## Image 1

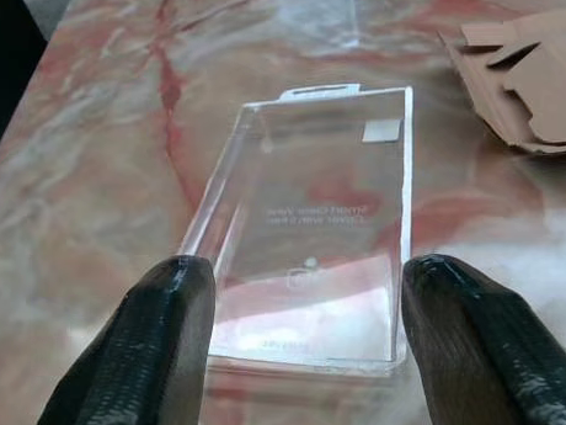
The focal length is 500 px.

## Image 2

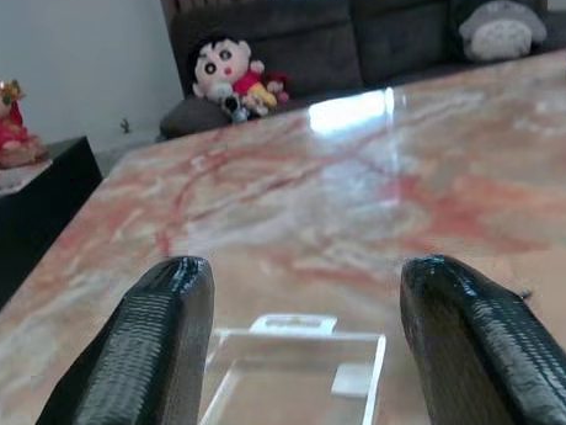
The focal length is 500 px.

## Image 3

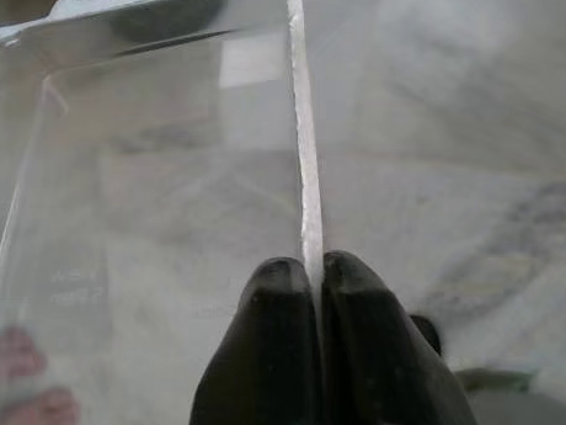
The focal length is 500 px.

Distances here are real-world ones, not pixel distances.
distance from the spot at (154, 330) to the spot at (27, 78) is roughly 55.6 cm
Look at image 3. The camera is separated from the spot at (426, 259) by 64.4 cm.
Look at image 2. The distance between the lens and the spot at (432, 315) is 8.6 cm.
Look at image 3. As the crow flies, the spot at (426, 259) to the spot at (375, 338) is 60.5 cm.
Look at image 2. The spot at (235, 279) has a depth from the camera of 38.3 cm.
